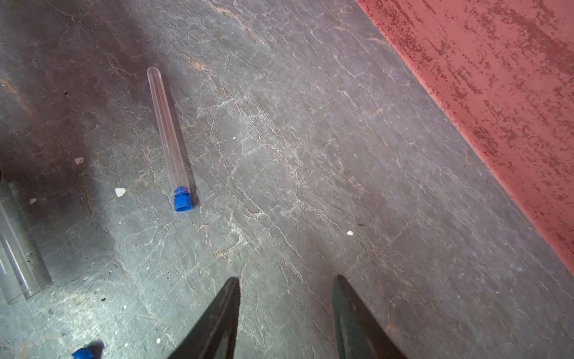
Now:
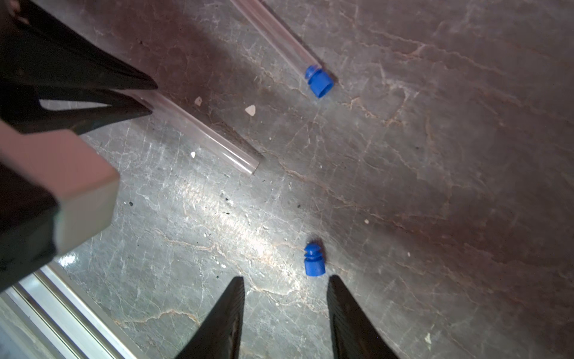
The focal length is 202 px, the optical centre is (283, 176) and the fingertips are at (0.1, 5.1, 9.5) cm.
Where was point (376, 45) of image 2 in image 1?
[235, 197]
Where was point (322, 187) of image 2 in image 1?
[137, 288]
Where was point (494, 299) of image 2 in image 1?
out of view
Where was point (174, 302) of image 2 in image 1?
out of view
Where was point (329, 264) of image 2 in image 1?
out of view
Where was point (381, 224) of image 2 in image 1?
[169, 349]
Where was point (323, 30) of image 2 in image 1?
[208, 168]
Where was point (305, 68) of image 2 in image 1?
[178, 186]
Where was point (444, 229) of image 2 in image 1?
out of view
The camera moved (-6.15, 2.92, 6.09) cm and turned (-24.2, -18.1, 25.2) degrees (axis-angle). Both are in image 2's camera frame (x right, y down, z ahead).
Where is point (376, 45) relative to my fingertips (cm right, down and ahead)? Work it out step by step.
In image 1: (235, 197)
Lens distortion: small
Corrected for the turn = (235, 197) rotated by (24.2, 18.1, -25.2) degrees = (293, 117)
Parallax in x = 293 - 376 = -83 px
Pixels from centre = 293 - 283 = 10 px
Depth = (focal length * move right - pixels from centre * move ahead) / parallax = (202 * (-6.15) - 10 * 6.09) / (-83) = (-1242.3 - 60.9) / (-83) = -1303.2 / (-83) = 15.7 cm
Right of the camera: about 7.2 cm
Down from the camera: about -9.5 cm
From the fingertips = (right, down, depth) - fingertips = (7.2, -9.5, 15.7) - (0.1, 5.1, 9.5) = (7.1, -14.6, 6.2) cm
Between the fingers? no
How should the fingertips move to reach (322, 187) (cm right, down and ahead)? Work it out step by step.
In image 1: (137, 288)
Lens distortion: small
Corrected for the turn = (137, 288) rotated by (24.2, 18.1, -25.2) degrees = (259, 214)
Parallax in x = 259 - 322 = -63 px
Pixels from centre = 259 - 283 = -24 px
Depth = (focal length * move right - pixels from centre * move ahead) / parallax = (202 * (-6.15) - (-24) * 6.09) / (-63) = (-1242.3 - (-146.16)) / (-63) = -1096.14 / (-63) = 17.4 cm
Right of the camera = (x - centre x) * depth / focal length = (322 - 283) * 17.4 / 202 = 3.4 cm
Down from the camera = (y - centre y) * depth / focal length = (187 - 176) * 17.4 / 202 = 0.9 cm
From the fingertips = (right, down, depth) - fingertips = (3.4, 0.9, 17.4) - (0.1, 5.1, 9.5) = (3.3, -4.2, 7.9) cm
Between the fingers? no
